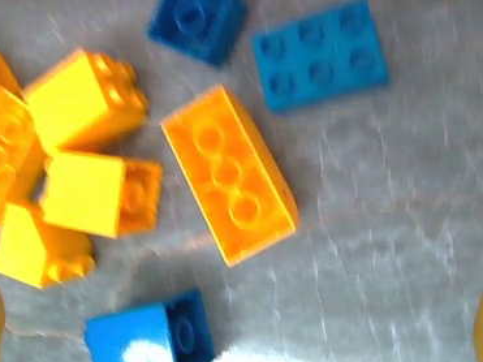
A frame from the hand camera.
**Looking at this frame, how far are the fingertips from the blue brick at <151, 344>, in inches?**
approx 4.6 in

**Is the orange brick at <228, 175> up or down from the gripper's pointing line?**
Shift down.

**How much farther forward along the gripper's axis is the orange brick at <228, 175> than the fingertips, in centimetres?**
About 10.5 cm, forward only.

